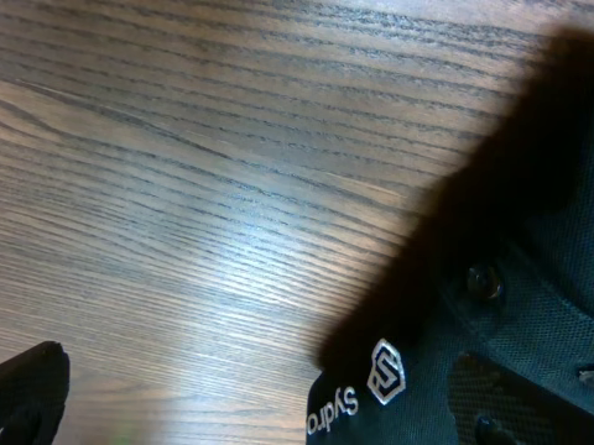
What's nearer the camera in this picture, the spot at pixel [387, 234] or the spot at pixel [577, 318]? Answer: the spot at pixel [577, 318]
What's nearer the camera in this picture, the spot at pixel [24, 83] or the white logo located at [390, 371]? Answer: the spot at pixel [24, 83]
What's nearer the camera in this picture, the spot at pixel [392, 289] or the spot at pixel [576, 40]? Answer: the spot at pixel [576, 40]
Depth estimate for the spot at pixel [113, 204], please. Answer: approx. 15 cm
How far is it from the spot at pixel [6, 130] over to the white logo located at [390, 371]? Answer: approx. 17 cm
